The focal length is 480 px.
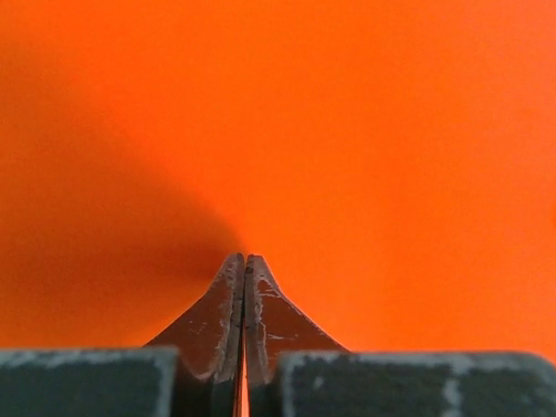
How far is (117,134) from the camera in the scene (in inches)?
5.48

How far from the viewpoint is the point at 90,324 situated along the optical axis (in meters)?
0.14

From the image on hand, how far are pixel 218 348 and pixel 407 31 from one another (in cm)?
14.9

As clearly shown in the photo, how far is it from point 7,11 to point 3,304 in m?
0.08

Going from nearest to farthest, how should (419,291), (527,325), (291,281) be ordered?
(291,281) → (419,291) → (527,325)

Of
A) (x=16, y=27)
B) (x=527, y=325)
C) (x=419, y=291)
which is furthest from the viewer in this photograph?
(x=527, y=325)

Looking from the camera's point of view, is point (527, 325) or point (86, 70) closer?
point (86, 70)

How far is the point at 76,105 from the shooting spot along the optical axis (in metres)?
0.14

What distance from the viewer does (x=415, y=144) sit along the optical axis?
7.23 inches

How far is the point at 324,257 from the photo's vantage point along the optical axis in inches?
6.62

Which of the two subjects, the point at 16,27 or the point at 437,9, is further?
the point at 437,9

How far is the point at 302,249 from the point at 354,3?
90 millimetres

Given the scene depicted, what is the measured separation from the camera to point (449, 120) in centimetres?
19.1

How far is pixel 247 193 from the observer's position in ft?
0.51

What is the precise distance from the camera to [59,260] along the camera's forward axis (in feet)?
0.44

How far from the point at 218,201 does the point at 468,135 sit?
10.8cm

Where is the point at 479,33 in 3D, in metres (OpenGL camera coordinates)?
(0.081, 0.071, -0.197)

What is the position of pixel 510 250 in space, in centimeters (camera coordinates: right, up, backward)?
(9.7, -1.8, -20.5)

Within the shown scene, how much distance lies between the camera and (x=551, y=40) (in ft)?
0.70

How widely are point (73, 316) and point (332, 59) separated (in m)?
0.12

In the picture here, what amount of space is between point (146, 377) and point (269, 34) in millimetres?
144

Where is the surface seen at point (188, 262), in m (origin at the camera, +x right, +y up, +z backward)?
(-0.029, -0.017, -0.149)
